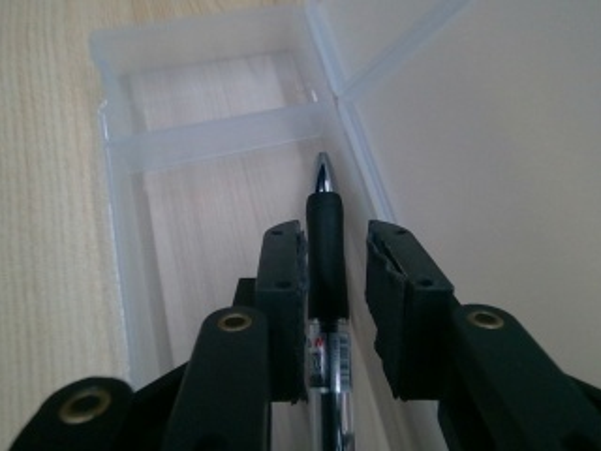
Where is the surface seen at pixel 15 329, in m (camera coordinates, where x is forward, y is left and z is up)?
(0.117, 0.082, -0.030)

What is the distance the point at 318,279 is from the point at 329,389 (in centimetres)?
2.4

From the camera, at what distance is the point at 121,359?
11.6 cm

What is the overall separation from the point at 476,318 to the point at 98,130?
132 mm

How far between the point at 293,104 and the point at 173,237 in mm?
65

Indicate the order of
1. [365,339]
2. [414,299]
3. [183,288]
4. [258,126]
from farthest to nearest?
[258,126] → [183,288] → [365,339] → [414,299]

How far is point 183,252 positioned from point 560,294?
0.402ft

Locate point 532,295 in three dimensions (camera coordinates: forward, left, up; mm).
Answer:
(132, -75, -23)

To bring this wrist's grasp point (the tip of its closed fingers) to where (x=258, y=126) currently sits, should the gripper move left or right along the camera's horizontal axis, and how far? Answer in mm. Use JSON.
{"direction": "left", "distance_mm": 24}

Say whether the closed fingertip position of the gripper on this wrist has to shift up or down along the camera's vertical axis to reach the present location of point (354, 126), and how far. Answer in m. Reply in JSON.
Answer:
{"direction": "up", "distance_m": 0.040}

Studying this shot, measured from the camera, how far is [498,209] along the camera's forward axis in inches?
5.51

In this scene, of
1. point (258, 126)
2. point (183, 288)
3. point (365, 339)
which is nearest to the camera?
point (365, 339)

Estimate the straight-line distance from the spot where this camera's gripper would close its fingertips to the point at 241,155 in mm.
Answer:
51

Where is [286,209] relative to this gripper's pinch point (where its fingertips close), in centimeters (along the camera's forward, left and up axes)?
(2.3, 1.3, 1.2)

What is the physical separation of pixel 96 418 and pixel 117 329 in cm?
7.3

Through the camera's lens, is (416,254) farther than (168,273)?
No

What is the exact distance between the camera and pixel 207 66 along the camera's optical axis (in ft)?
0.50

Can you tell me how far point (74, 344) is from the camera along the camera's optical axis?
117mm

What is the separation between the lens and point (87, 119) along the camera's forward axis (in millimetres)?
142

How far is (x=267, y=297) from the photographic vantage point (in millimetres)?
71

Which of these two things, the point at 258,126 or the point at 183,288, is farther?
the point at 258,126

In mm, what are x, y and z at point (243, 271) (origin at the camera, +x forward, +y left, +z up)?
(127, 18, -14)

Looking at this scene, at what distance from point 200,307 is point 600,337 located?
12.6cm

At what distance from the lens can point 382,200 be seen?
0.14 metres

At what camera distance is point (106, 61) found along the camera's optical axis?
5.90 inches

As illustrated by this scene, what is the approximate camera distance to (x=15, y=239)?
12.6cm

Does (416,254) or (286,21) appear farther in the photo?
(286,21)
